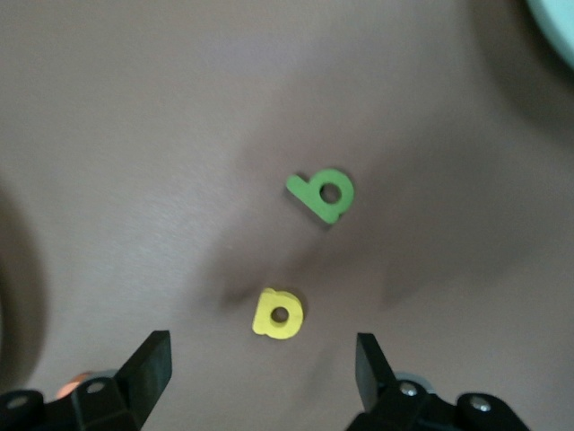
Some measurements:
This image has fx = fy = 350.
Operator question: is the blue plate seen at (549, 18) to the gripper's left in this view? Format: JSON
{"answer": false}

